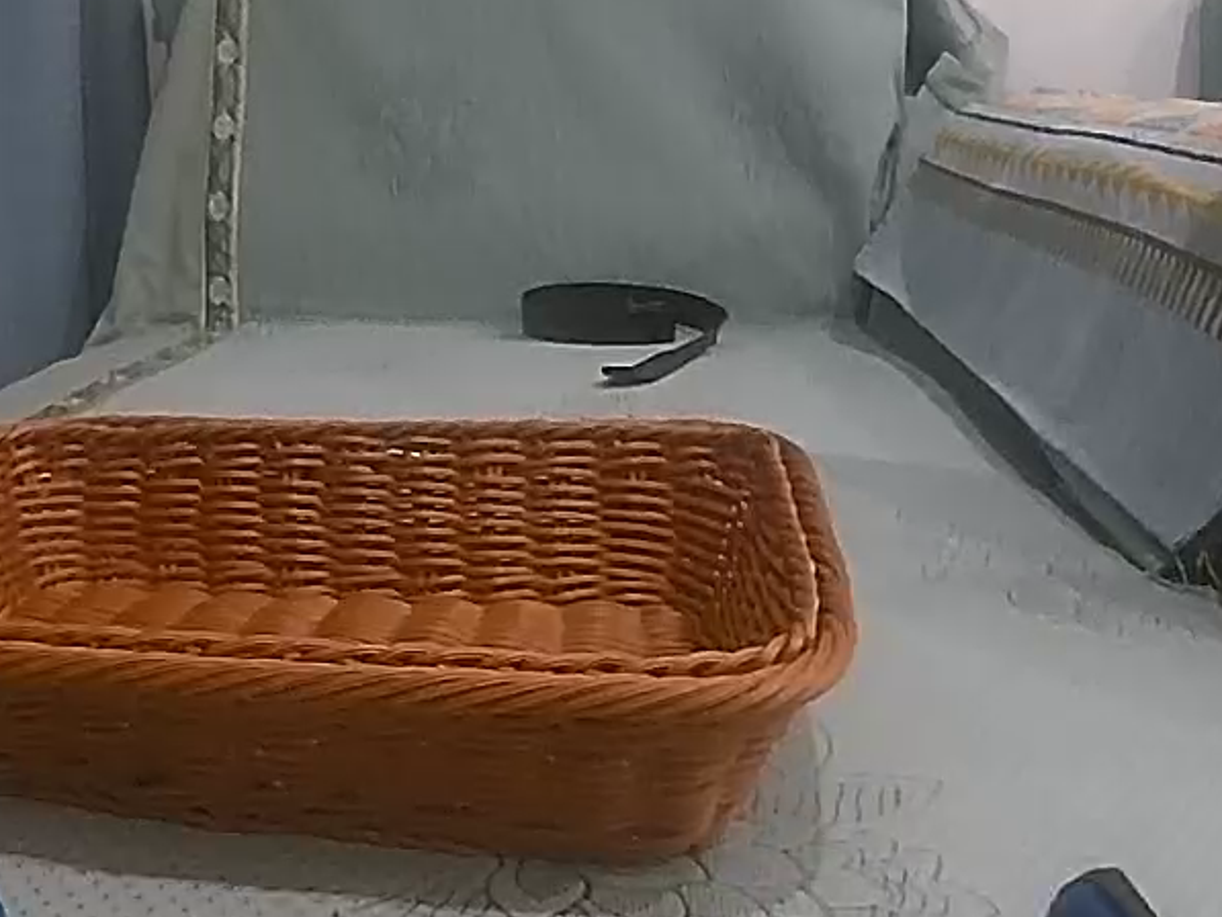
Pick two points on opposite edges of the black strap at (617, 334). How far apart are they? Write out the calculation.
Physical size: about 17.3 cm
Edge pixels: (525, 334), (719, 334)
Apparent size = 719 - 525 = 194 px
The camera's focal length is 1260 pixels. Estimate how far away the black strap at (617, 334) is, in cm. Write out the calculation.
Distance = focal length * physical size / apparent size = 1260 * 17.3 / 194 = 112.4 cm
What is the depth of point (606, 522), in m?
0.419
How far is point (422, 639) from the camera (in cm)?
38.2
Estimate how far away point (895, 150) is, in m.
1.154
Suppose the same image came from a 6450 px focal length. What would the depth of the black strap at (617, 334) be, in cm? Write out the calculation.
Distance = focal length * physical size / apparent size = 6450 * 17.3 / 194 = 575.2 cm
